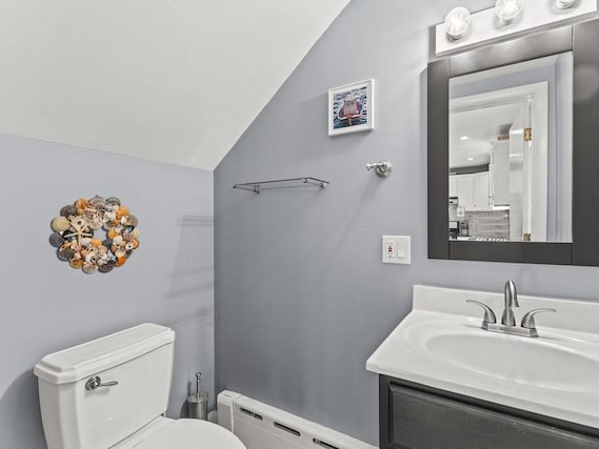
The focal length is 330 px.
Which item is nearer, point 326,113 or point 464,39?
point 464,39

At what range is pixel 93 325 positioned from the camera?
143 cm

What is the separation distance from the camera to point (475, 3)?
3.94 feet

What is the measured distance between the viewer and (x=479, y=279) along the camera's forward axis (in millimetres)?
1202

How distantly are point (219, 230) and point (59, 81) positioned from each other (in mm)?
1001

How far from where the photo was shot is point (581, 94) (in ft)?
3.37

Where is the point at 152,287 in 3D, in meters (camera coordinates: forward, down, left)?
(1.66, 0.31, 0.72)

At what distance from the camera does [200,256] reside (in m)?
1.90

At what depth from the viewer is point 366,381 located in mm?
1447

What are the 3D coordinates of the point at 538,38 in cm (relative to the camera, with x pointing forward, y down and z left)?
(108, -62, -80)

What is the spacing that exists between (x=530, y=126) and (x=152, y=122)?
1511 millimetres

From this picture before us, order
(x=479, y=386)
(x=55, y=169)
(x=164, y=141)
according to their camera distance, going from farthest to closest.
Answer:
(x=164, y=141) → (x=55, y=169) → (x=479, y=386)

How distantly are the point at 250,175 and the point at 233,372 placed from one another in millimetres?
1121

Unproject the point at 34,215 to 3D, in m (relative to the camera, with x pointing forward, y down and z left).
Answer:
(1.26, -0.04, 0.98)

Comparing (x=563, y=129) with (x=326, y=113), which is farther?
(x=326, y=113)

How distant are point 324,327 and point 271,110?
3.69 feet

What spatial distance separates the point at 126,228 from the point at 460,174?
4.72 ft

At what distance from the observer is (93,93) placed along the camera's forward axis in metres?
1.28

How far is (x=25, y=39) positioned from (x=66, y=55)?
109 millimetres

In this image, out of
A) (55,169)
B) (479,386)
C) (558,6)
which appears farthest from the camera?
(55,169)

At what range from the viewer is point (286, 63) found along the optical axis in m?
1.62

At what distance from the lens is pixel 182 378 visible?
71.2 inches

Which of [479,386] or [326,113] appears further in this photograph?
[326,113]
